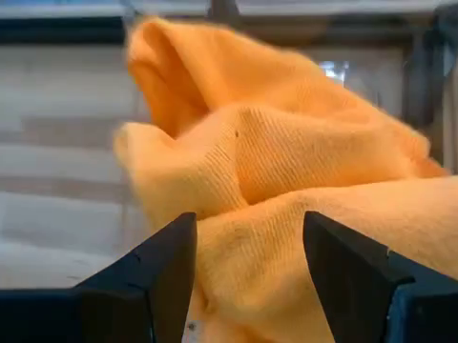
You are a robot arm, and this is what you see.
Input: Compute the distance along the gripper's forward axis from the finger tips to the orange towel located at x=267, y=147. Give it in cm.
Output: 4 cm
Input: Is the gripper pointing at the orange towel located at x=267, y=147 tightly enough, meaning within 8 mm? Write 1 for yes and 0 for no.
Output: 0
